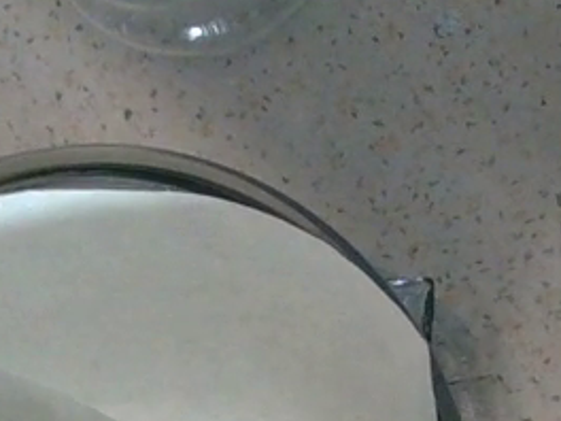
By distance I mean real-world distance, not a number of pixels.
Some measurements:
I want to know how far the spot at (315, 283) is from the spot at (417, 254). 6.7 in
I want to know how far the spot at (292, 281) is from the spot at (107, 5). 9.2 in
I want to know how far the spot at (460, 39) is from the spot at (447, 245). 2.8 in
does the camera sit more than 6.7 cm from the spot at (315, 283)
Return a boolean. true
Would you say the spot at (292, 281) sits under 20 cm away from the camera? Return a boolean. true
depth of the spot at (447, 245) 10.8 in
